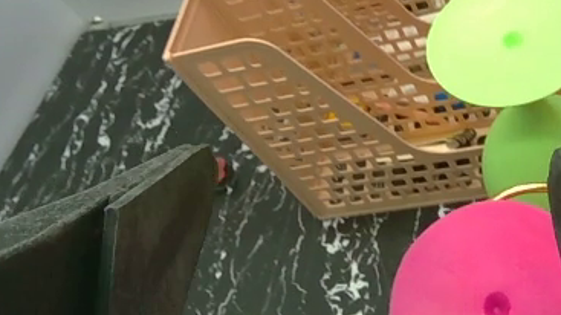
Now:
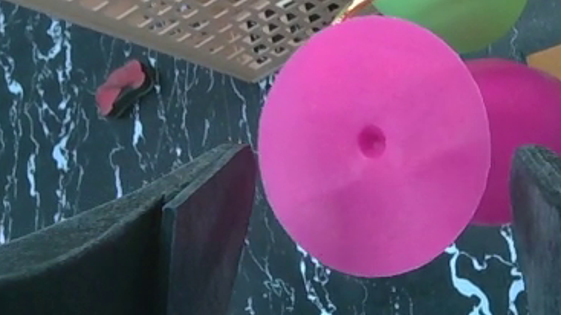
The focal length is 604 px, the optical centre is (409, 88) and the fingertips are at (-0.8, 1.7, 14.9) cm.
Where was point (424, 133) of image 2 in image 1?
out of view
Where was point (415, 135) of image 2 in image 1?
out of view
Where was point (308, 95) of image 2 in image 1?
[454, 250]
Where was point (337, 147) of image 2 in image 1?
[464, 301]
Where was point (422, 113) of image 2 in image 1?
[551, 300]
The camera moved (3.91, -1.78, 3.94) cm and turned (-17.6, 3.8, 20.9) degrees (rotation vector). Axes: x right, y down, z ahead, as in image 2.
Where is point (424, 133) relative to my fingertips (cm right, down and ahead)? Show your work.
In image 1: out of view, so can't triangulate
Depth by eye: about 16.7 cm
Right of the camera = (x - centre x) * depth / focal length = (424 - 409) * 16.7 / 604 = 0.4 cm
Down from the camera = (y - centre y) * depth / focal length = (133 - 88) * 16.7 / 604 = 1.2 cm
From the fingertips = (right, down, depth) - fingertips = (0.4, 1.2, 16.7) - (-0.8, 1.7, 14.9) = (1.2, -0.5, 1.8) cm
If I closed now, would that point be between the fingertips? maybe
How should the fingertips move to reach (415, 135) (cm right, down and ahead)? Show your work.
In image 1: out of view, so can't triangulate
Depth by eye: about 16.8 cm
Right of the camera = (x - centre x) * depth / focal length = (415 - 409) * 16.8 / 604 = 0.2 cm
Down from the camera = (y - centre y) * depth / focal length = (135 - 88) * 16.8 / 604 = 1.3 cm
From the fingertips = (right, down, depth) - fingertips = (0.2, 1.3, 16.8) - (-0.8, 1.7, 14.9) = (1.0, -0.4, 1.9) cm
If I closed now, would that point be between the fingertips? maybe
